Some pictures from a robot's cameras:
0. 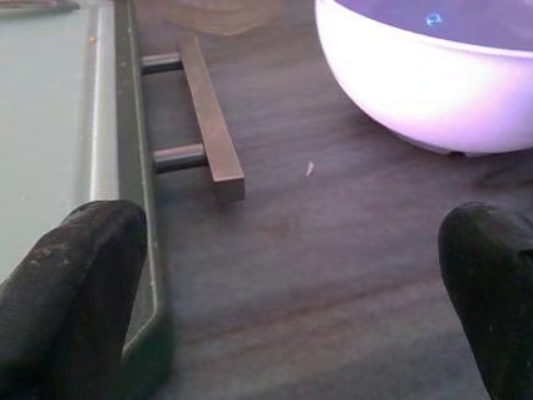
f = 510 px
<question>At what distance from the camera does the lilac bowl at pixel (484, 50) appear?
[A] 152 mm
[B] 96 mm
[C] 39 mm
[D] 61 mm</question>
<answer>A</answer>
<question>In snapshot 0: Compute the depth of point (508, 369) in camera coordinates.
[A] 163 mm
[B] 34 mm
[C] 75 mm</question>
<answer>C</answer>
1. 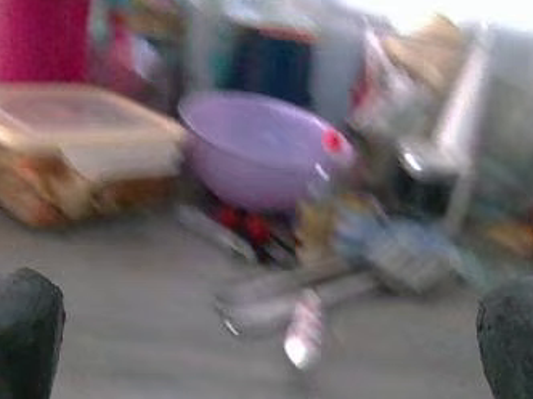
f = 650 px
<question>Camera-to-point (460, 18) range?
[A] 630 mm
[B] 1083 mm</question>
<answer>A</answer>
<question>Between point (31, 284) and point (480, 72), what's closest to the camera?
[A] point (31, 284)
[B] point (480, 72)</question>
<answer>A</answer>
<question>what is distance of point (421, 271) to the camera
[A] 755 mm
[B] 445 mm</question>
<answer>B</answer>
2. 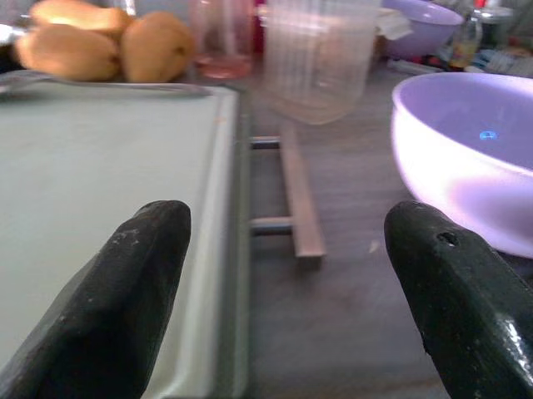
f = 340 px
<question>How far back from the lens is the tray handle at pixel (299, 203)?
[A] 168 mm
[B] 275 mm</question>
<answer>A</answer>
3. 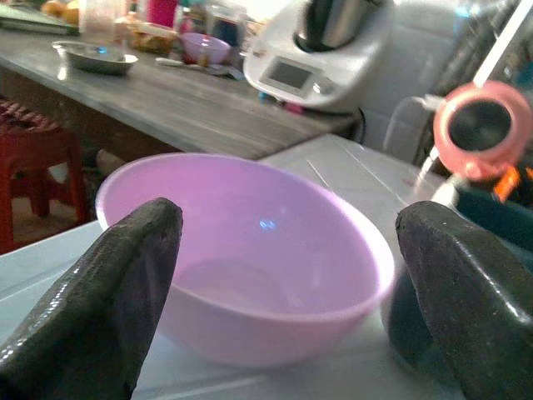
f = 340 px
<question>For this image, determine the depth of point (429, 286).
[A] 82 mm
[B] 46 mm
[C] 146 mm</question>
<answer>A</answer>
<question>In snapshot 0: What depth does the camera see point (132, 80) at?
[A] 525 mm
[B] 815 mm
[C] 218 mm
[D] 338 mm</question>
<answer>C</answer>
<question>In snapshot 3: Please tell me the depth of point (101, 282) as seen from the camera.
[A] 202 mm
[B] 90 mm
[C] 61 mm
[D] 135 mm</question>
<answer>C</answer>
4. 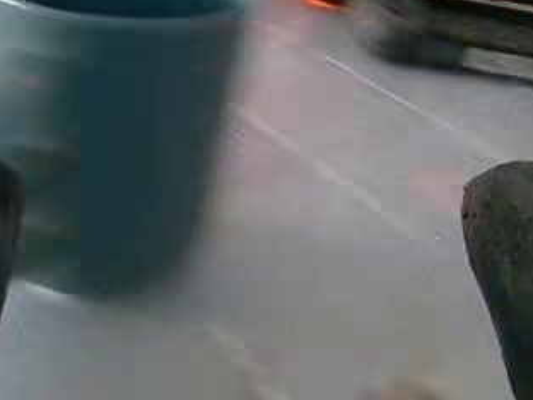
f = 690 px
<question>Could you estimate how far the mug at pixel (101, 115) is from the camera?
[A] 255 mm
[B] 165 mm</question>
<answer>B</answer>
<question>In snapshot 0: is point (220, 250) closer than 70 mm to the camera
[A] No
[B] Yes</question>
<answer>A</answer>
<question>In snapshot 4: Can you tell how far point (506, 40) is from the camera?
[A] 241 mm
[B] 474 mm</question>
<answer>B</answer>
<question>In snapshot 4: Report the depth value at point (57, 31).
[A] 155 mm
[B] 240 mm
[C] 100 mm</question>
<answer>A</answer>
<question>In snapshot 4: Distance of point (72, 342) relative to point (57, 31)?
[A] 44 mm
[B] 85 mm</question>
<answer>B</answer>
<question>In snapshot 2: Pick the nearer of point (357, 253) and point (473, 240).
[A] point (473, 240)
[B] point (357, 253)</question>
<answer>A</answer>
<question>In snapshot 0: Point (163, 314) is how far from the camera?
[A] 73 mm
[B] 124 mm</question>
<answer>B</answer>
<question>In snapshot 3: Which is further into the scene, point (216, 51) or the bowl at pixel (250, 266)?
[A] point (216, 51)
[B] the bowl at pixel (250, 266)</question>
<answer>A</answer>
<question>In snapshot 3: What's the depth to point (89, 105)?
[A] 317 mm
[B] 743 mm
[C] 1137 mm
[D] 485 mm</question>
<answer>D</answer>
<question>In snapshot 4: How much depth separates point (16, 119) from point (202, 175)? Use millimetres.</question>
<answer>26 mm</answer>
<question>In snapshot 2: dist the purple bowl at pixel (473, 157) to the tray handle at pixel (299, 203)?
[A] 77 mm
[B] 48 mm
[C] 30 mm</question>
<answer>A</answer>
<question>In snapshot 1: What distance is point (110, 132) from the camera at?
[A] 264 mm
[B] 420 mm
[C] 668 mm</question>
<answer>B</answer>
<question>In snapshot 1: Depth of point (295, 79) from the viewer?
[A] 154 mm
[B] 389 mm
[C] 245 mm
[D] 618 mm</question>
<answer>D</answer>
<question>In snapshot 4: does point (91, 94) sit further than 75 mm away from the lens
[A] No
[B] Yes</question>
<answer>B</answer>
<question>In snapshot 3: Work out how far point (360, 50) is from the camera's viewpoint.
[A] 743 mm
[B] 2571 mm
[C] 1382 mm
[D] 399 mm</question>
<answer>A</answer>
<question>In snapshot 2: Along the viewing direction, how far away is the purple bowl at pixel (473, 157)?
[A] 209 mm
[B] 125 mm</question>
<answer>B</answer>
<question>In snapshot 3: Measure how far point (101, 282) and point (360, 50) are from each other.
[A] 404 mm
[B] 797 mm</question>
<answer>B</answer>
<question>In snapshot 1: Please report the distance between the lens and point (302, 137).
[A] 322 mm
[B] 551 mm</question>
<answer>B</answer>
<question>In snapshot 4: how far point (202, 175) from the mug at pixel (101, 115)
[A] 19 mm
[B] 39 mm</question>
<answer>B</answer>
